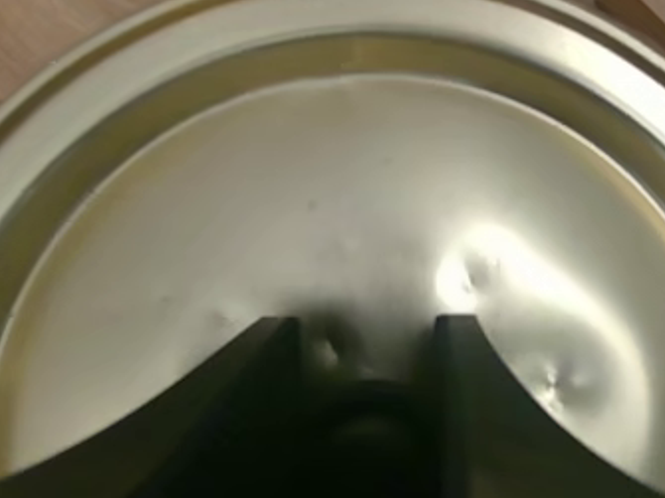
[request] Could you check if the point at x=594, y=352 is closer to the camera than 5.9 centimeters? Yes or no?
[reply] No.
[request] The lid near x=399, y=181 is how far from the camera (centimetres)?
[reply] 14.0 centimeters.
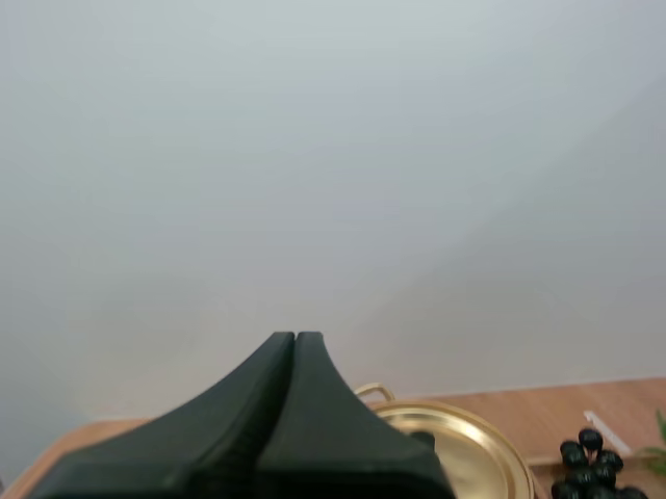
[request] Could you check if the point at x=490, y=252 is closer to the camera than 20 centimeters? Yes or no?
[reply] No.
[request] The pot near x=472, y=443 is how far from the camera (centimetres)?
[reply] 39.4 centimeters.
